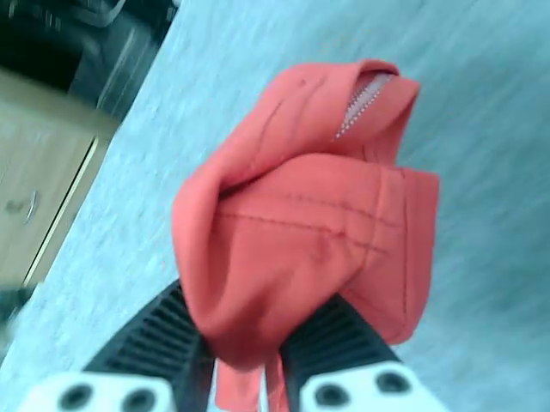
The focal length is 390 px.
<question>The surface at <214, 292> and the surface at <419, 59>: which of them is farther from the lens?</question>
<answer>surface at <419, 59></answer>
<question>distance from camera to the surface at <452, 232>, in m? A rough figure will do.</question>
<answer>0.23</answer>
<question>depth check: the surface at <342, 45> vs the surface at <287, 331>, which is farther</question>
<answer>surface at <342, 45></answer>
